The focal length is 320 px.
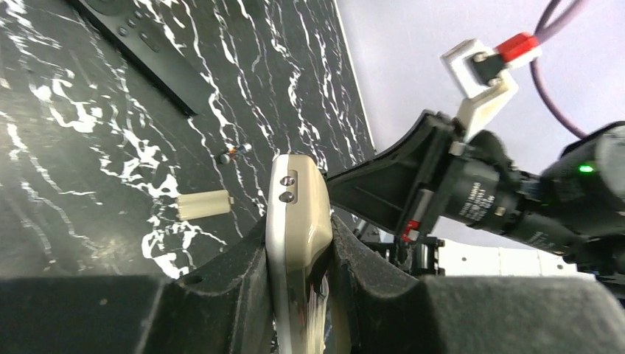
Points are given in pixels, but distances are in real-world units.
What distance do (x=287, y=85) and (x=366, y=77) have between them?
328mm

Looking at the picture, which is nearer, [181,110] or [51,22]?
[51,22]

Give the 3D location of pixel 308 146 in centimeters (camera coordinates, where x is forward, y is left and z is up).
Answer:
(49.2, -0.3, 5.2)

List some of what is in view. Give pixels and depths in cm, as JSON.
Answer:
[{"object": "remote control", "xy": [297, 210], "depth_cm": 10.6}]

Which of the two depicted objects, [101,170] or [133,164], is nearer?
[101,170]

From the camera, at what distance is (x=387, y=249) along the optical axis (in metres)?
0.55

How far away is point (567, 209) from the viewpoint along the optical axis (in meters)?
0.20

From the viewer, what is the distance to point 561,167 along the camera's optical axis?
0.671 feet

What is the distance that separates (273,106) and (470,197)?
274mm

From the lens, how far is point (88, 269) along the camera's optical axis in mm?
228

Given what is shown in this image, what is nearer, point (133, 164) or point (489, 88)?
point (489, 88)

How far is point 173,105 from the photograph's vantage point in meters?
0.30

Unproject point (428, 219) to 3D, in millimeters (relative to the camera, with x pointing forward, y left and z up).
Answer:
(249, -95, -31)

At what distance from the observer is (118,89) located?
0.26 meters

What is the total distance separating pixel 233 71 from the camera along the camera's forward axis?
1.209 ft

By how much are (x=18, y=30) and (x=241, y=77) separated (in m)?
0.21

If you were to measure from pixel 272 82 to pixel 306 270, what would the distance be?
0.37 meters

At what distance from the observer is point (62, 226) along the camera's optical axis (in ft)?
0.71
